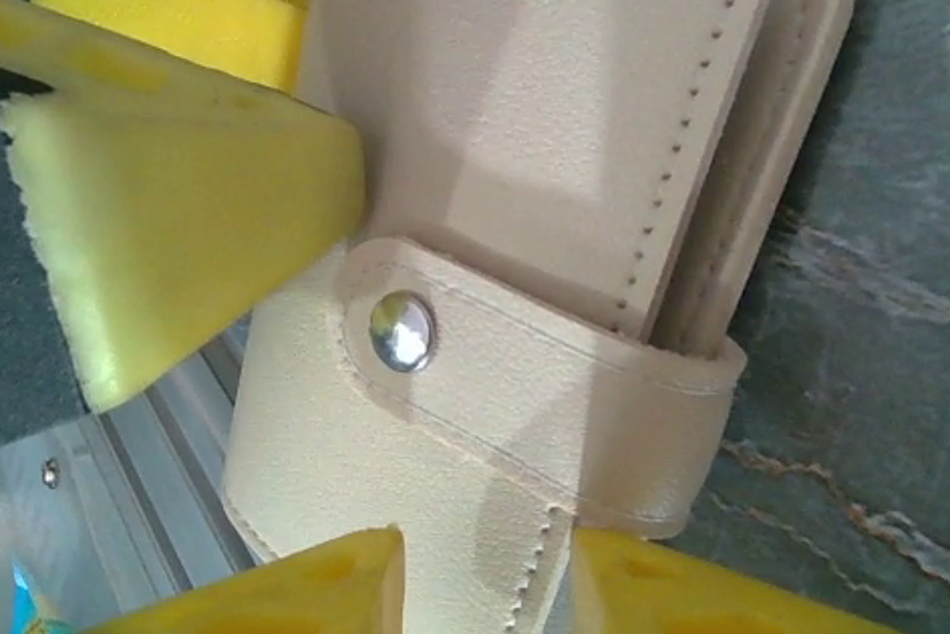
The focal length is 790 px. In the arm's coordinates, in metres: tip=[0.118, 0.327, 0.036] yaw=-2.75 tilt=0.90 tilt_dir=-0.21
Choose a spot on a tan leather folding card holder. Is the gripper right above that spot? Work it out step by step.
Tan leather folding card holder: pixel (540, 75)
Where the gripper would land: (500, 561)
Error right in the picture ≈ 0.008 m
Error up in the picture ≈ 0.056 m
Picture right, in the arm's axes = (cos(yaw), sin(yaw)) = (cos(-2.75), sin(-2.75)) = (-0.924, -0.382)
Picture up, in the arm's axes = (-sin(yaw), cos(yaw)) = (0.382, -0.924)
Move = error right × picture right + error up × picture up = 0.008 × (-0.924, -0.382) + 0.056 × (0.382, -0.924) = (0.014, -0.055) m
Target = tip + move = (0.118, 0.327) + (0.014, -0.055) = (0.132, 0.272) m
Distance to move = √(0.014² + (-0.055)²) = 0.057 m
Lined up (within 0.02 m)? 0.057 ≥ 0.02, so no
